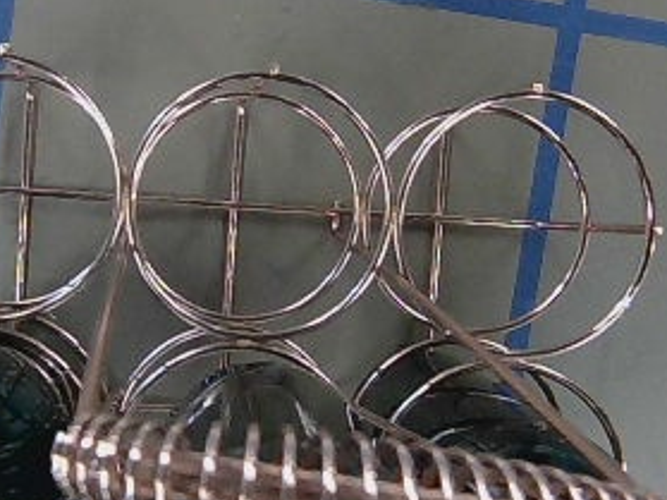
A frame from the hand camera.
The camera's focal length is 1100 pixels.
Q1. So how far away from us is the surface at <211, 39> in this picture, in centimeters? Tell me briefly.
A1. The z-distance from the camera to the surface at <211, 39> is 46.2 cm.

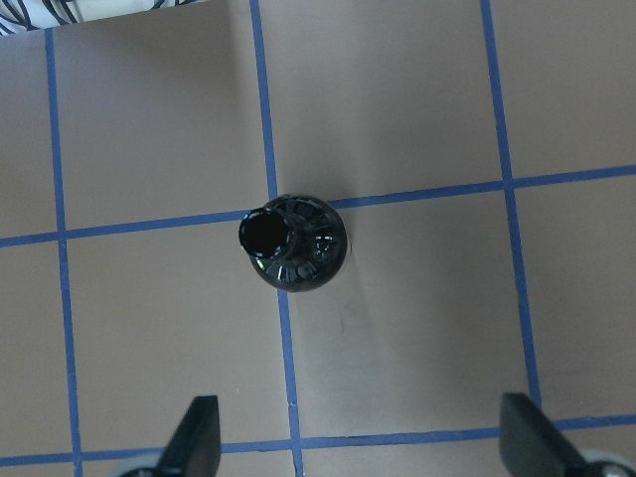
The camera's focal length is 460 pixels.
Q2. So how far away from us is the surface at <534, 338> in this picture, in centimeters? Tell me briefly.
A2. The z-distance from the camera to the surface at <534, 338> is 45.5 cm.

